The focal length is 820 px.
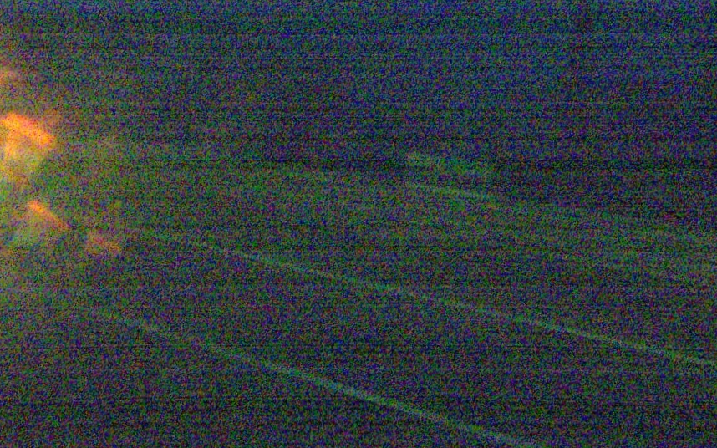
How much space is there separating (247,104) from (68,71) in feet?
19.4

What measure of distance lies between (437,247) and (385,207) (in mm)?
1013

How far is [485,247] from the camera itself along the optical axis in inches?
494

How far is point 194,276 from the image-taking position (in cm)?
877

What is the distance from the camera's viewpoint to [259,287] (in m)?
8.53

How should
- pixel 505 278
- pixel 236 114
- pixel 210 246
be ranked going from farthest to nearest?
pixel 236 114, pixel 505 278, pixel 210 246

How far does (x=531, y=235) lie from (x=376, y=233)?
2584 millimetres

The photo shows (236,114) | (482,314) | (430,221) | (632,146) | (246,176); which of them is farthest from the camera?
(236,114)

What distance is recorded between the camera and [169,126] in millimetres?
20109

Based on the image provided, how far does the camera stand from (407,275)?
1029 cm

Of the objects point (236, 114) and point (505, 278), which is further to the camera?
point (236, 114)

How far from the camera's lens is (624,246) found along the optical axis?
11.5m

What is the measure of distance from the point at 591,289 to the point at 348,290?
13.2ft

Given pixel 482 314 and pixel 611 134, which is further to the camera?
pixel 611 134

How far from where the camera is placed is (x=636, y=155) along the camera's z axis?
15.5 m

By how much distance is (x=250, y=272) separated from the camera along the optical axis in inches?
372

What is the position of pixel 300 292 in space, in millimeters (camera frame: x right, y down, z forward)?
(-608, 671, 8621)

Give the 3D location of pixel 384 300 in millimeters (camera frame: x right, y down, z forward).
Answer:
(278, 781, 9000)

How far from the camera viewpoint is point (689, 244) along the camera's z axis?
11.1 m

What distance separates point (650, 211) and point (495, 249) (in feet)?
10.5

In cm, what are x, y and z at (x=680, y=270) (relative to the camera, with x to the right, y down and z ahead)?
(425, 57, 1117)

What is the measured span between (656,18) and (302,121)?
59.1ft
